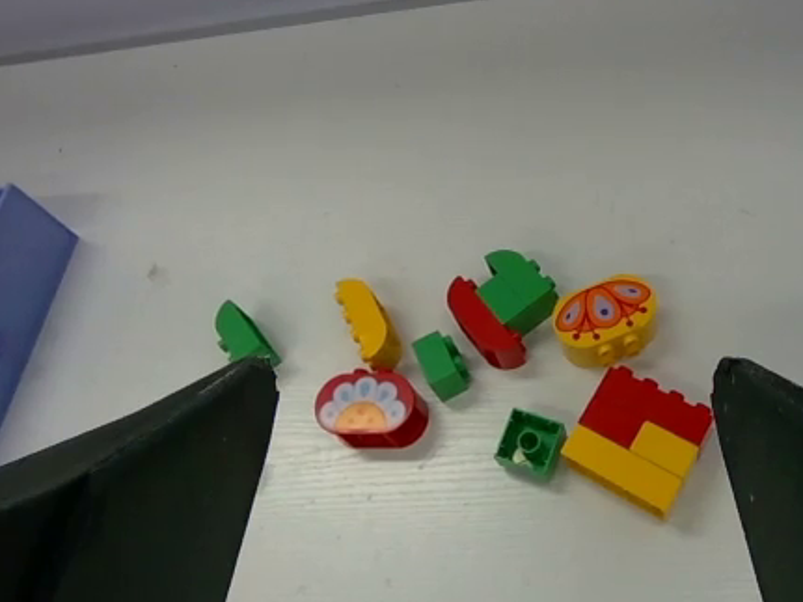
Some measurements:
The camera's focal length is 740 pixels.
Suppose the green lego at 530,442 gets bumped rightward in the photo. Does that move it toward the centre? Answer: No
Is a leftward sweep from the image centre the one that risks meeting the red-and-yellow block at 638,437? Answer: No
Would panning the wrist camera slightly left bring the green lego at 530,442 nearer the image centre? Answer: No
